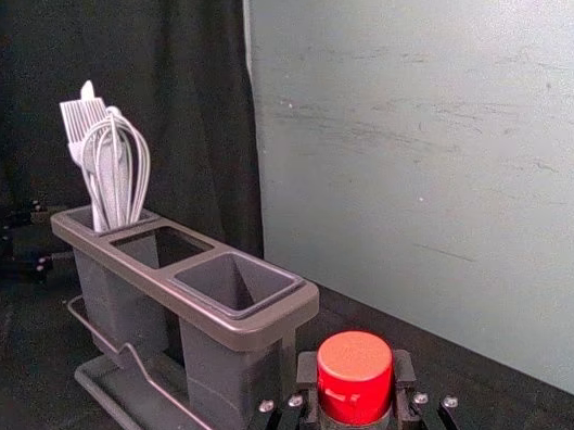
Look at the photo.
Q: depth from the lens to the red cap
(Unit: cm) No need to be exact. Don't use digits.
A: fourteen centimetres
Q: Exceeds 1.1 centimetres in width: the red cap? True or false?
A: true
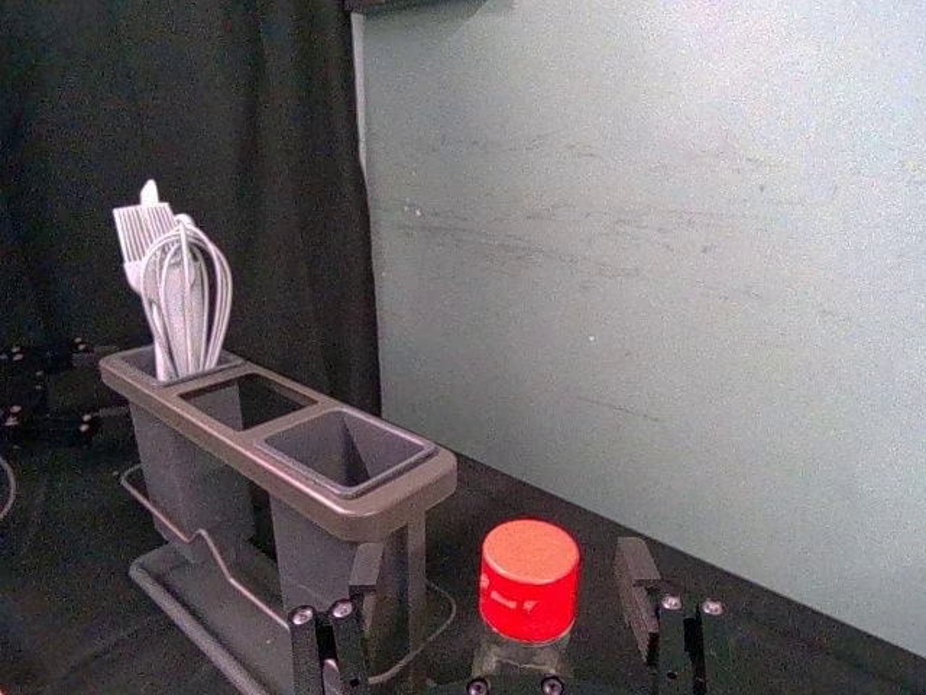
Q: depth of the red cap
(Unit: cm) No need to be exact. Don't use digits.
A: seventeen centimetres
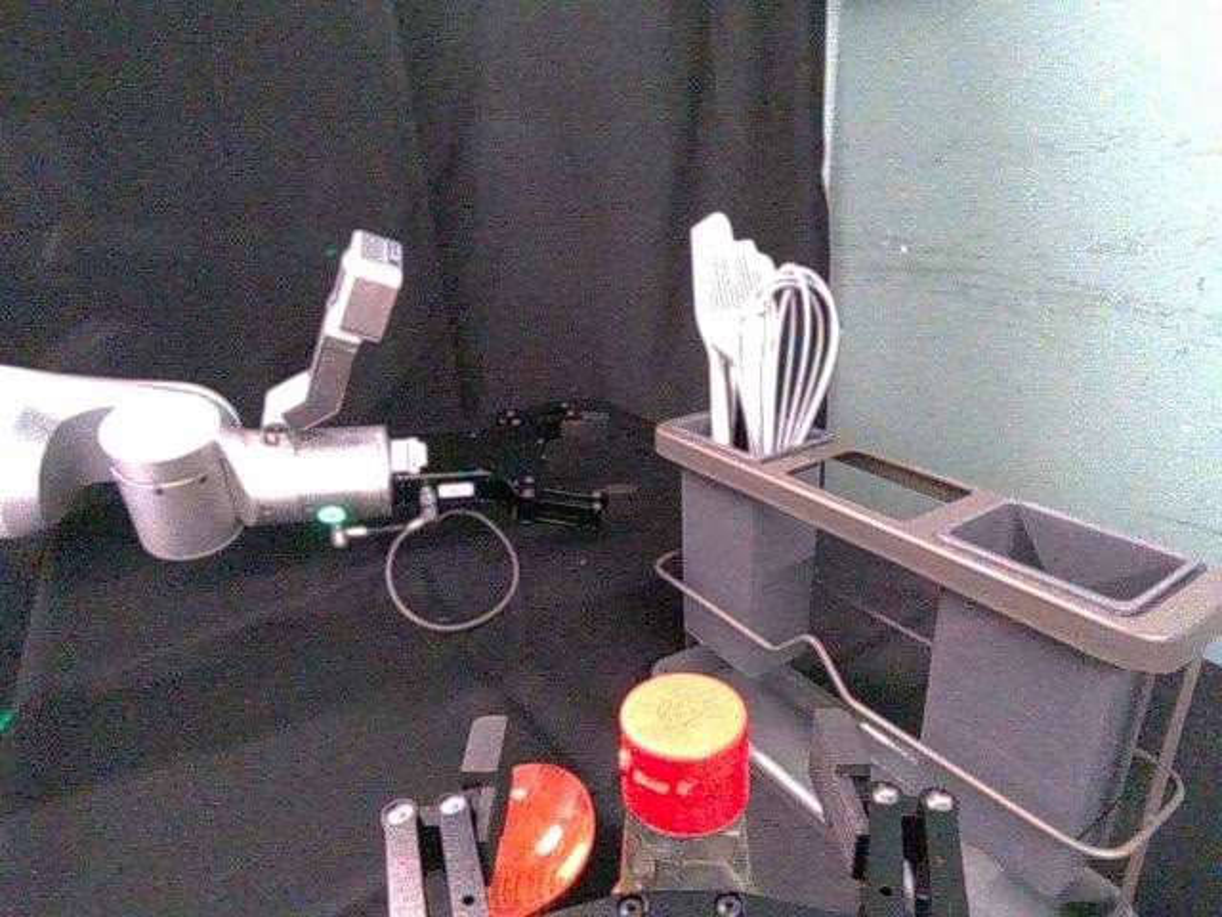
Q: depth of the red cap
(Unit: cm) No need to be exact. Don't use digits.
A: sixteen centimetres
